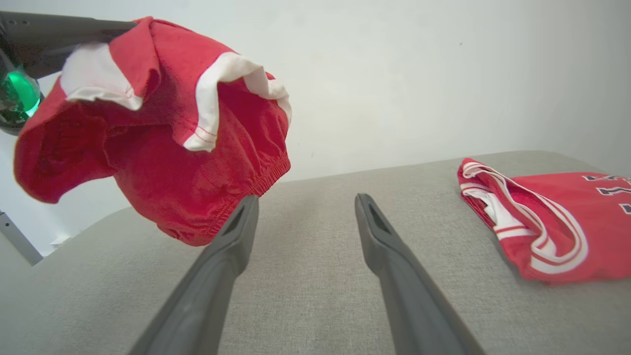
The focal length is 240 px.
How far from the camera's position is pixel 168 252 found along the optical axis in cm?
36.2

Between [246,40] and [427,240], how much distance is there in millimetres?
599

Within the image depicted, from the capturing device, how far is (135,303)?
28.7 cm

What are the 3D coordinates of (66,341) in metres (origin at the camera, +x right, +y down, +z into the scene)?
(-0.289, 0.170, 0.263)

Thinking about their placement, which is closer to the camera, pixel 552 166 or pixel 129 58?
pixel 129 58

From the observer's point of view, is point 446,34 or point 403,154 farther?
point 403,154

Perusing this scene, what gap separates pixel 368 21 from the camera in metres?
0.527

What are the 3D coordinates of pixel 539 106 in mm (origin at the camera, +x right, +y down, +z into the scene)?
(525, -209, 544)

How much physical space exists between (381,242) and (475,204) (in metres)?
0.278

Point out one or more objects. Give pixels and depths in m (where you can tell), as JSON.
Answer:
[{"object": "garment", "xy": [162, 123]}, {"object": "jersey", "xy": [543, 222], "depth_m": 0.212}]

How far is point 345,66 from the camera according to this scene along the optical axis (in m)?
0.573

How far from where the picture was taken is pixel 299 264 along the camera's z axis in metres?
0.285

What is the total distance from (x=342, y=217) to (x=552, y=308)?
231mm

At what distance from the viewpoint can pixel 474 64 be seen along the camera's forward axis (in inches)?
20.85

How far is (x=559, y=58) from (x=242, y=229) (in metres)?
0.759

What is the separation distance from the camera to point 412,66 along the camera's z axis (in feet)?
1.809

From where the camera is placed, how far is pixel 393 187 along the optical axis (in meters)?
0.394

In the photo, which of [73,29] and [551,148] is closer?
[73,29]
